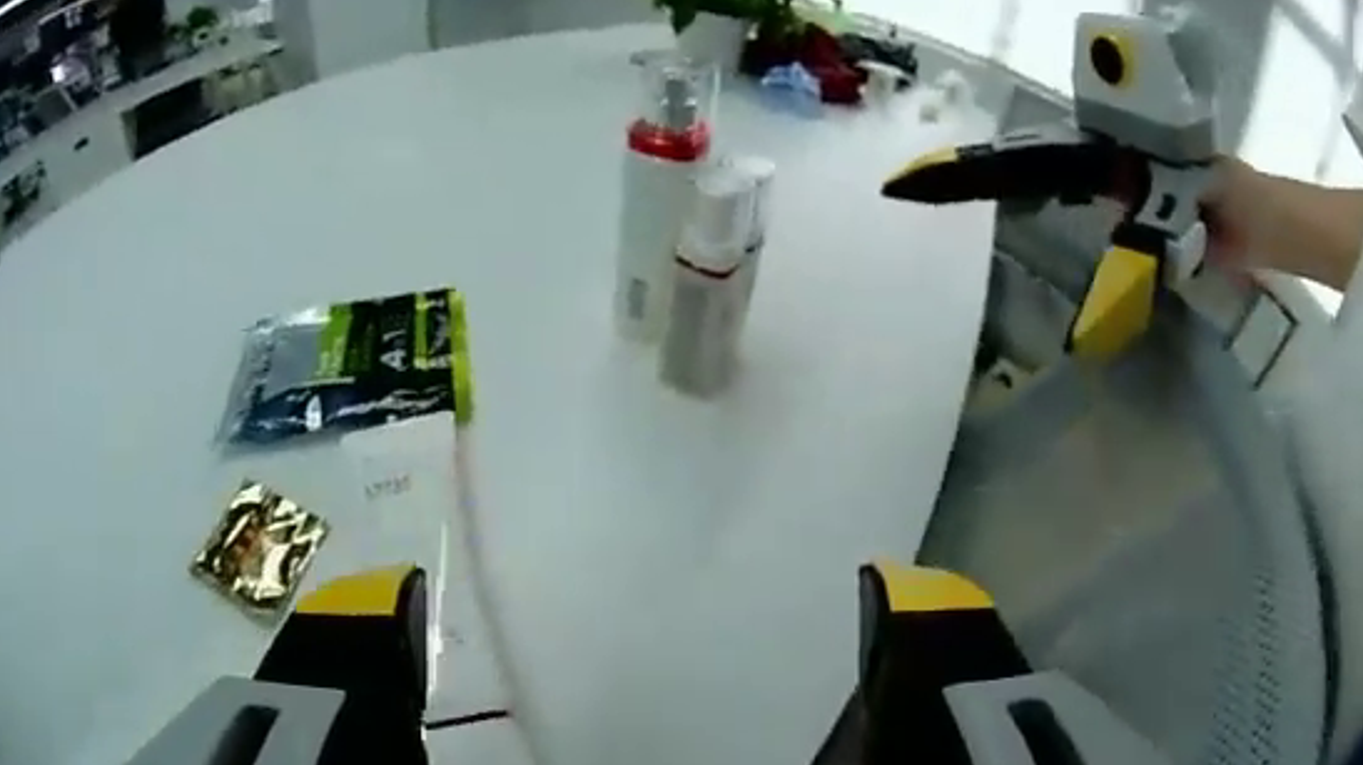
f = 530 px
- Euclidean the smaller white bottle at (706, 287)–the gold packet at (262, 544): 25.0 cm
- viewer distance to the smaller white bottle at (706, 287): 24.5 cm
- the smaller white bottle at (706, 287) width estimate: 3.1 cm
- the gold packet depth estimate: 19.6 cm
